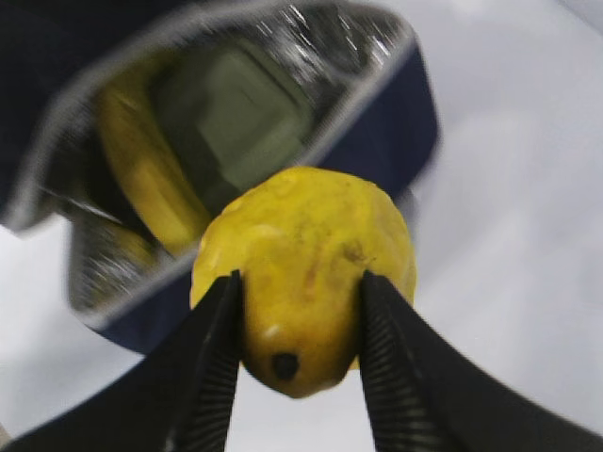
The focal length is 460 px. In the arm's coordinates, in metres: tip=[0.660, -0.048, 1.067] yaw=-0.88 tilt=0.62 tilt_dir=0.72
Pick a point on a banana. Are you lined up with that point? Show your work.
Banana: pixel (142, 169)
Where the gripper would land if lowered straight down: (299, 305)
Gap right in the image ≈ -0.100 m
Gap up in the image ≈ 0.086 m
Image right, in the arm's axes = (cos(yaw), sin(yaw)) = (cos(-0.88), sin(-0.88)) = (0.637, -0.771)
Image up, in the arm's axes = (-sin(yaw), cos(yaw)) = (0.771, 0.637)
Move = gap right * image right + gap up * image up = -0.100 * (0.637, -0.771) + 0.086 * (0.771, 0.637) = (0.003, 0.132) m
Target = tip + move = (0.660, -0.048) + (0.003, 0.132) = (0.663, 0.084) m
Length of the move = sqrt(0.003^2 + 0.132^2) = 0.132 m
Lined up (within 0.02 m)? 0.132 >= 0.02, so no
